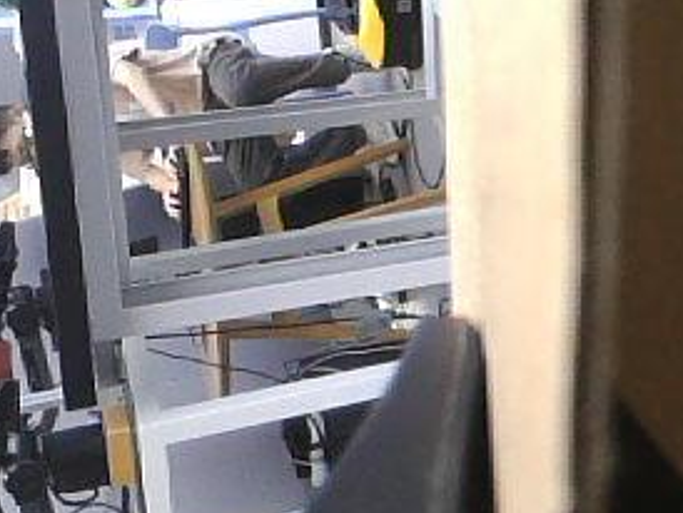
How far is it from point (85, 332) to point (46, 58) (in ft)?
1.446

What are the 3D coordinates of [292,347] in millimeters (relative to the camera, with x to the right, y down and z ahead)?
(-135, 257, 3675)

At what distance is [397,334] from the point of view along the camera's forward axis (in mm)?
3515

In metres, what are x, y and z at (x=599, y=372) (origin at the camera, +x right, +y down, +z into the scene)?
(0.020, 0.009, 0.098)

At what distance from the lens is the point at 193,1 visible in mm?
3879

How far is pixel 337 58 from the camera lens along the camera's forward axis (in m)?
3.573

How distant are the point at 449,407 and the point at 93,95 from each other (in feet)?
5.998

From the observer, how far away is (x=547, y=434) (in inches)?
3.61

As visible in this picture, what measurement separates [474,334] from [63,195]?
181.9 cm

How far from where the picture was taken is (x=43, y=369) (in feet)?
7.703

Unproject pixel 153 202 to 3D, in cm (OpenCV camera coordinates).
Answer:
(-55.4, -16.5, 377.6)

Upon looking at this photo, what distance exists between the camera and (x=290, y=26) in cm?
372.6

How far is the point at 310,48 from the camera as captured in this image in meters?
3.714

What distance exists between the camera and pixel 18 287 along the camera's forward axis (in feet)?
8.335

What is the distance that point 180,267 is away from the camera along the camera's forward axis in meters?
2.347
